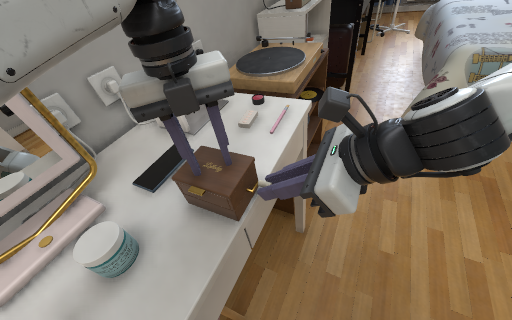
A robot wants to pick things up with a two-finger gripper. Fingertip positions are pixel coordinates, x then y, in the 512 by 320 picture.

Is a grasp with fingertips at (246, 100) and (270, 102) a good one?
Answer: Yes

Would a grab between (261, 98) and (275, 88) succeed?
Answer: No

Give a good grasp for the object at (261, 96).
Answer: [[249, 102], [267, 99]]

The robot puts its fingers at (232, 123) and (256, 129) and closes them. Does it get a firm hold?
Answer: Yes

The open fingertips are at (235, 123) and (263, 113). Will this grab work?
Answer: Yes

